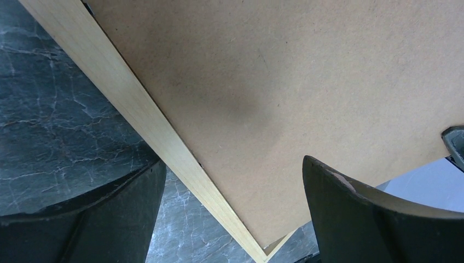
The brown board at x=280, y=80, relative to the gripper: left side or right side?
Right, that's it.
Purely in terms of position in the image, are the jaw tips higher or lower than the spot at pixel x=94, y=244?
The jaw tips are higher in the image.
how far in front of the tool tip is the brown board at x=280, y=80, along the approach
Approximately 4.1 cm.
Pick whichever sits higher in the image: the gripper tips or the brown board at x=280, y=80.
In the image, the brown board at x=280, y=80 appears higher than the gripper tips.
